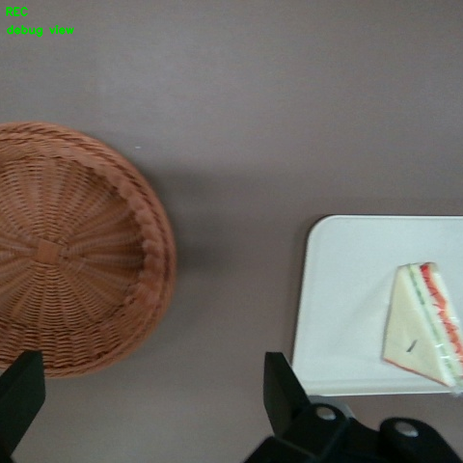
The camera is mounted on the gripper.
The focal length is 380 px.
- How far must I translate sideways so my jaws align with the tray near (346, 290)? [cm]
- right by 22.8cm
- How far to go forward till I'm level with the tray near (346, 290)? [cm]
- 32.0cm
